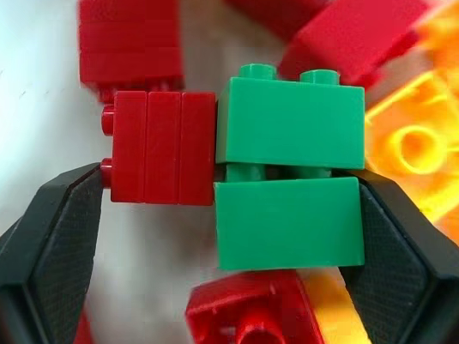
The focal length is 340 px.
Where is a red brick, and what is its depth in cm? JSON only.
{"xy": [161, 148], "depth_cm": 9.1}
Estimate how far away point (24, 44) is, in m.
0.124
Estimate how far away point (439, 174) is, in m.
0.095
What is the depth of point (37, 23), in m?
0.125
